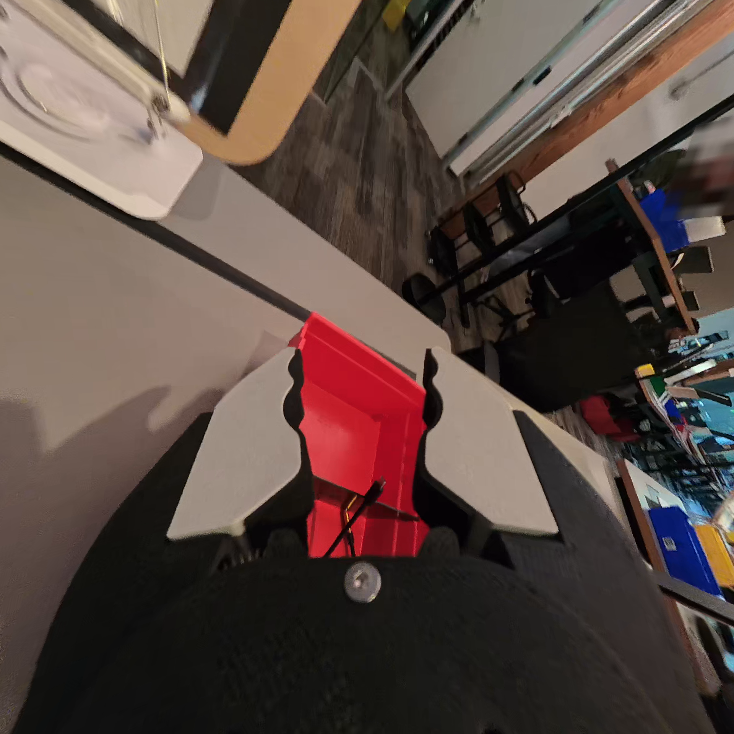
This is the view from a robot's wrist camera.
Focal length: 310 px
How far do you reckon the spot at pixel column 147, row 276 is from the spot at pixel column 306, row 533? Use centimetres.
30.8 centimetres
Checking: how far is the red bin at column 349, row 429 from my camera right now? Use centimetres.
41.7 centimetres
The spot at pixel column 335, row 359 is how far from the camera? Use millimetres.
360 millimetres
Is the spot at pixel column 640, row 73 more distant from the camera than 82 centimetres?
yes
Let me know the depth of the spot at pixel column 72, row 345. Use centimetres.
25.5 centimetres
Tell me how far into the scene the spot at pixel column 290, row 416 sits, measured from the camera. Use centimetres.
9.6 centimetres
